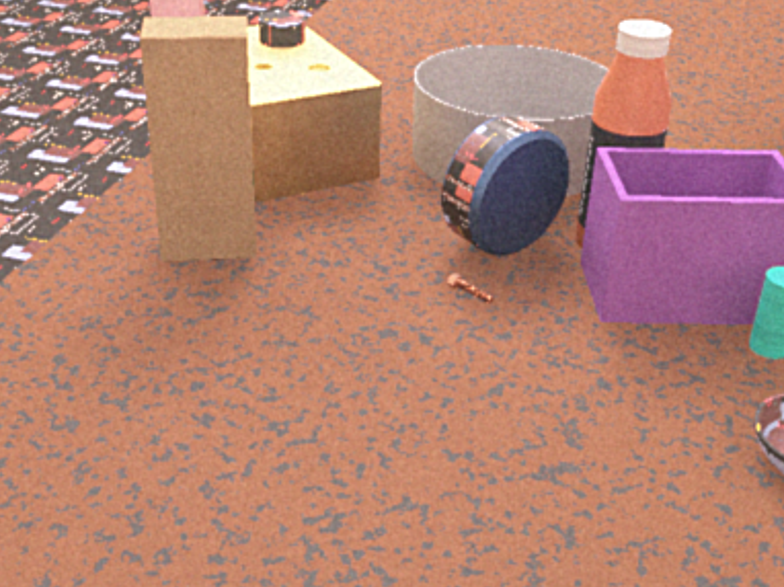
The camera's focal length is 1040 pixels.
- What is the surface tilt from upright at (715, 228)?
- About 0°.
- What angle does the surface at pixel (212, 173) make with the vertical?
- About 0°.
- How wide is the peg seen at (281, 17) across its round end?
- About 35 millimeters.
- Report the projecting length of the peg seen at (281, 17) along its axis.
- About 18 millimeters.
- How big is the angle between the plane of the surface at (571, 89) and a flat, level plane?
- About 89°.
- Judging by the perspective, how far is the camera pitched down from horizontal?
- About 33°.
